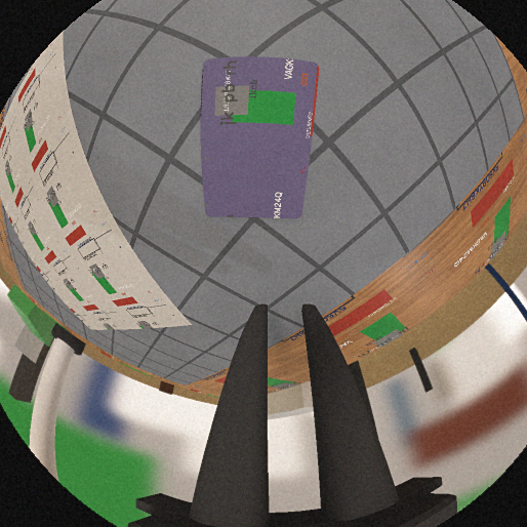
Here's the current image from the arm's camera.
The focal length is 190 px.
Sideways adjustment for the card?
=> left by 1.4cm
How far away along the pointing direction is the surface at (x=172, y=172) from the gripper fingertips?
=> 1.8cm
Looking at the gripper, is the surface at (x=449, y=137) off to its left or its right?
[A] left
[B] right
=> B
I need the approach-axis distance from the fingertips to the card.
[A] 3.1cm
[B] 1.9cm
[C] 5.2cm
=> B
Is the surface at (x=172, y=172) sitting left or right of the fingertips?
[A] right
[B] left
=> B
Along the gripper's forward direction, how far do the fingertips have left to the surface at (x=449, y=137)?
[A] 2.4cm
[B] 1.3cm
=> A
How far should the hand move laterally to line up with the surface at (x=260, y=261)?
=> left by 1.5cm
